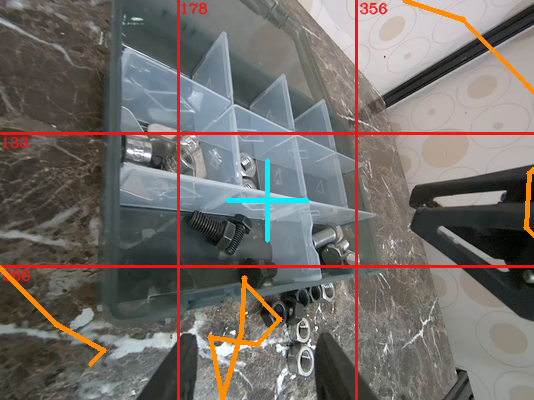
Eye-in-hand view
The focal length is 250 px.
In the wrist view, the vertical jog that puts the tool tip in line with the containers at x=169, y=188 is 3cm up.
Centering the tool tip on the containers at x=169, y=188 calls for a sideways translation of 5cm left.
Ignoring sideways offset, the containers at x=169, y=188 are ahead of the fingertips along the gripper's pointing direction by 7cm.
